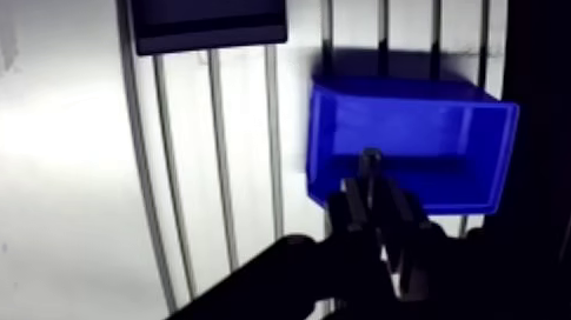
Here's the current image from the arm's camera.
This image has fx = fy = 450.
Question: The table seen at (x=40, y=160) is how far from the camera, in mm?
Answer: 404

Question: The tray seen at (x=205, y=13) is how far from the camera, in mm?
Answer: 363

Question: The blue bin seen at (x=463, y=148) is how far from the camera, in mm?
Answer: 425

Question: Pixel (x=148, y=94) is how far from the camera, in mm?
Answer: 396

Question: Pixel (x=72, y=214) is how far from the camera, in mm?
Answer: 429

